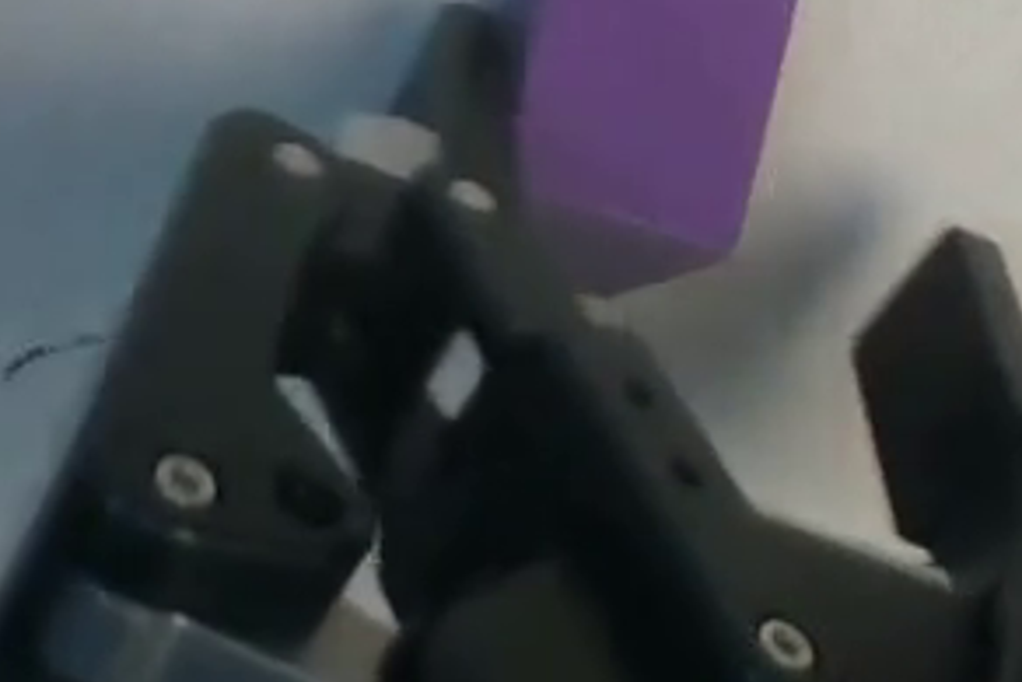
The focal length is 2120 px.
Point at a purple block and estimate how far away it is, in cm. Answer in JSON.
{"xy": [659, 8], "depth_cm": 23.4}
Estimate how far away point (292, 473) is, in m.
0.155
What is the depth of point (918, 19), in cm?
25.2
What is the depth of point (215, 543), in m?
0.145
